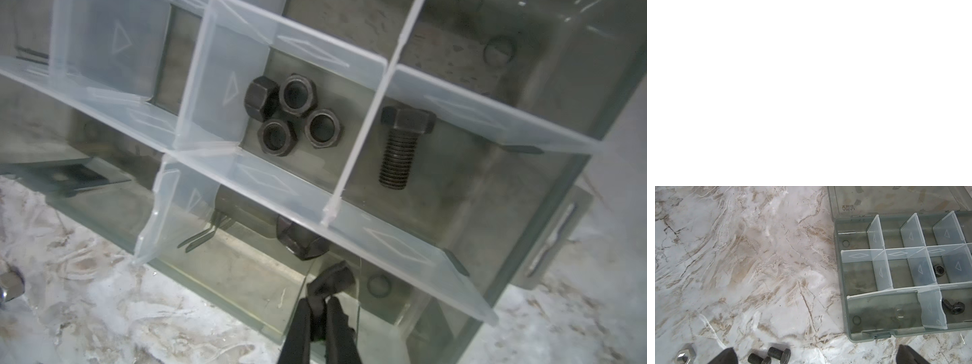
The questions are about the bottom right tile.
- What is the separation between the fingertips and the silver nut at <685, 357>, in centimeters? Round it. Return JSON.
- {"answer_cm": 29}
